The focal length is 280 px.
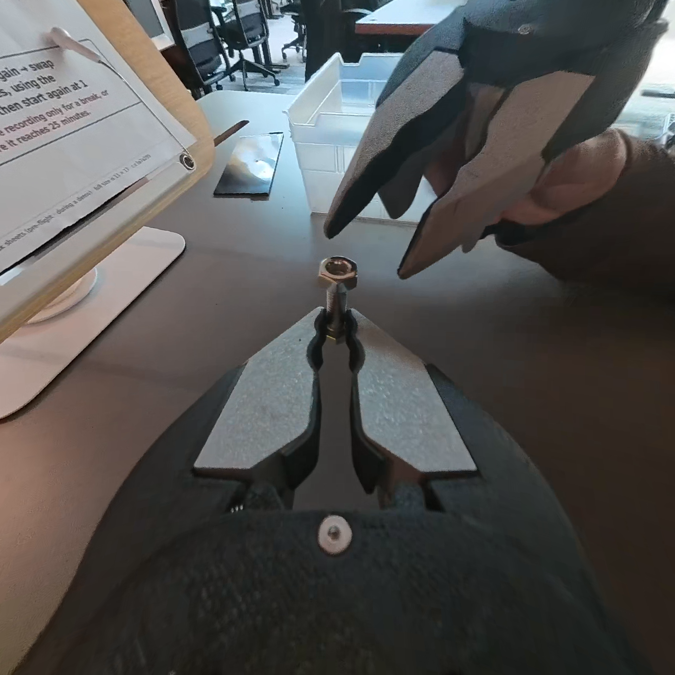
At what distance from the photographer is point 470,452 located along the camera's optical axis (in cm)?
6.8

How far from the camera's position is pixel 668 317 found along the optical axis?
23.2cm

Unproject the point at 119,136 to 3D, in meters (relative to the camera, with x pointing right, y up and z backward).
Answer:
(-0.156, 0.143, -0.202)

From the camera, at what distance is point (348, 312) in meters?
0.127

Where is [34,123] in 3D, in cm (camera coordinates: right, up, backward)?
(-18.0, 12.7, -16.9)

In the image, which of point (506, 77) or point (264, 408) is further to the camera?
point (506, 77)

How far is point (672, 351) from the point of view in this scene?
0.214 m

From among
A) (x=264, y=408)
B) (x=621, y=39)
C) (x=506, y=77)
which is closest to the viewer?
(x=264, y=408)

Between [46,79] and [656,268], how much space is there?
0.431 metres

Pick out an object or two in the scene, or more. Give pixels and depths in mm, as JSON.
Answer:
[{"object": "steel bolt", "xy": [334, 307], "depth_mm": 129}, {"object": "white bin", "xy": [336, 120], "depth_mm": 248}, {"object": "dark flat plate", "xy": [252, 166], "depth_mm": 409}, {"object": "white stand", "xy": [134, 271], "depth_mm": 283}, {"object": "hex nut", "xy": [336, 272], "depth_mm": 129}]

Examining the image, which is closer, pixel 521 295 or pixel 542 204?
pixel 542 204

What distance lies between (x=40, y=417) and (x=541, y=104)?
33.6 cm

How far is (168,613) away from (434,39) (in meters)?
0.220

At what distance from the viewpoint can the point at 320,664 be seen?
37 millimetres

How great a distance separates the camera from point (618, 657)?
0.040 metres

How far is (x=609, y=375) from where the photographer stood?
0.204 metres

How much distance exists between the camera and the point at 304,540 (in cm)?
4.9

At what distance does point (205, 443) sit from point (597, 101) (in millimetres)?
172
